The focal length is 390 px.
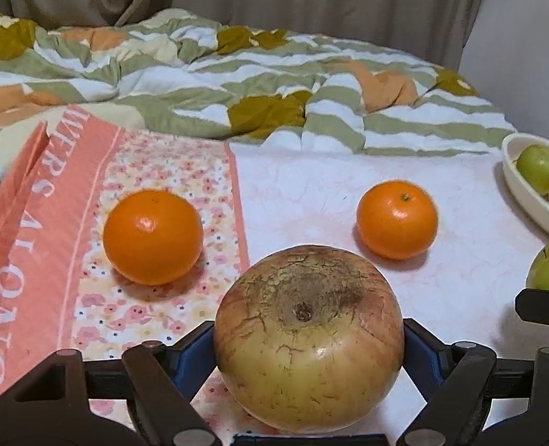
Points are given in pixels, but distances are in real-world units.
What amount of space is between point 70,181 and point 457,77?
1.212 m

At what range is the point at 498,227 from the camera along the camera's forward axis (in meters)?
0.311

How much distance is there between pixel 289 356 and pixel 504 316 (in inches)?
8.01

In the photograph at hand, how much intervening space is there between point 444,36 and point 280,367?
1.590m

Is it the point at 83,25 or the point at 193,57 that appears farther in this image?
the point at 83,25

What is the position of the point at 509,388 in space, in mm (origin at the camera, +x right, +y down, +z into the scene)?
(62, 44, 84)

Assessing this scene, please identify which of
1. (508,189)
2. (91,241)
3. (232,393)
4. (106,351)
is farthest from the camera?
(508,189)

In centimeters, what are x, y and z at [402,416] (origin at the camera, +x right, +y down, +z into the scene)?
(6.6, 10.3, 18.3)

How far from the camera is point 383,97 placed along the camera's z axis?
882 mm

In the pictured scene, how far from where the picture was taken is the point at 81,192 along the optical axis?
28.1cm

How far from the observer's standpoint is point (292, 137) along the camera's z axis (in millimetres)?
641

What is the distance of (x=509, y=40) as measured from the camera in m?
1.044

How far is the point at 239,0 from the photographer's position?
124.6 centimetres

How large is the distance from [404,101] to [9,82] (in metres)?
0.943

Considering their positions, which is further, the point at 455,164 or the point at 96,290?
the point at 455,164

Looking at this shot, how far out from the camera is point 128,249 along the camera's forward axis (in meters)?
0.202

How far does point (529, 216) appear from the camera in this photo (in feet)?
1.084

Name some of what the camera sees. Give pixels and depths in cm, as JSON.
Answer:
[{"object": "russet yellow-red apple", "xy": [308, 337], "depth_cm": 11.5}]
